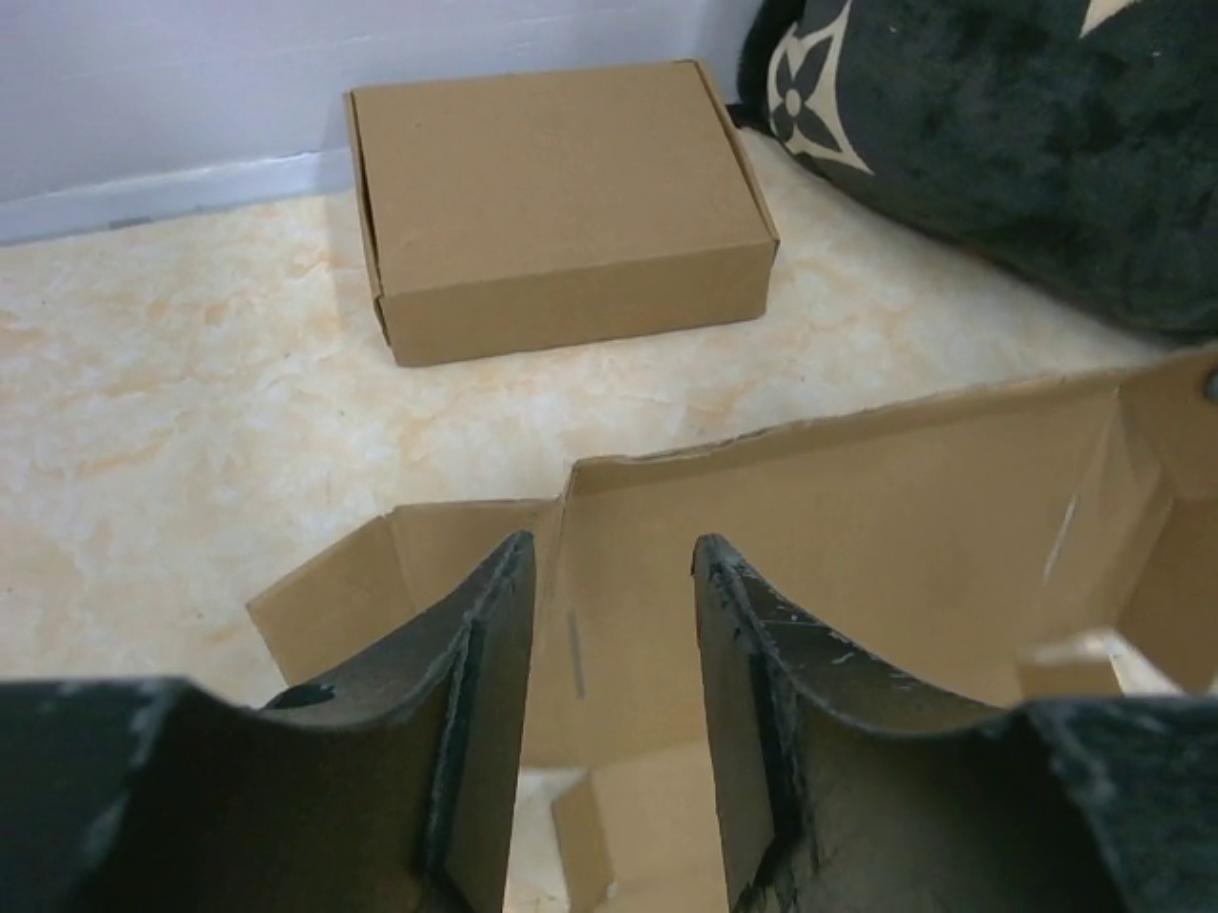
Along the viewing direction, how far away is the box at x=543, y=210? (in m)
Answer: 0.479 m
Can I get the width of the box at x=543, y=210? (in m)
Answer: 0.261 m
